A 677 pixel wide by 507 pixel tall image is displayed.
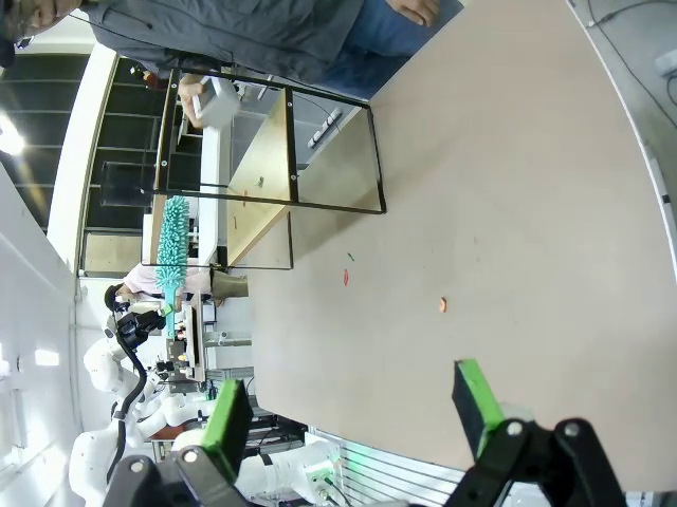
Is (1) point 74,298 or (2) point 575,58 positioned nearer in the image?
(2) point 575,58

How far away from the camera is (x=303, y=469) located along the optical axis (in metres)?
0.958

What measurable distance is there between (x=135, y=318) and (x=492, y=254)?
0.949 meters

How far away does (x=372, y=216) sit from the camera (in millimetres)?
623

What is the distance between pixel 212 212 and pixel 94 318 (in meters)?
4.333

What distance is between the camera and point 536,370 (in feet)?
1.139

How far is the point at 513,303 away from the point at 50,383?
16.624 feet

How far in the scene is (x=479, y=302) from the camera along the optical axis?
1.385 ft

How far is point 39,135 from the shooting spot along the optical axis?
14.777ft

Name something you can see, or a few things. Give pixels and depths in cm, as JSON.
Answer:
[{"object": "shelf", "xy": [287, 158], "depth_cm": 52.5}]

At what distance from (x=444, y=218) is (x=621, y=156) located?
0.243m

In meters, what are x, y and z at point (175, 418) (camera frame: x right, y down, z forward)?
(-1.008, 0.972, 2.058)

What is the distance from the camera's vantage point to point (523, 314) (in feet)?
1.205

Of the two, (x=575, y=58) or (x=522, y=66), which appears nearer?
(x=575, y=58)

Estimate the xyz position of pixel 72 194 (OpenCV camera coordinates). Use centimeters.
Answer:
(-406.7, -101.1, 475.9)

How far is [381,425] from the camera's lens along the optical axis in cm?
58.7

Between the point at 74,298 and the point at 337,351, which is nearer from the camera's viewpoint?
the point at 337,351

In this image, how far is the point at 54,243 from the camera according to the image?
4.530 meters
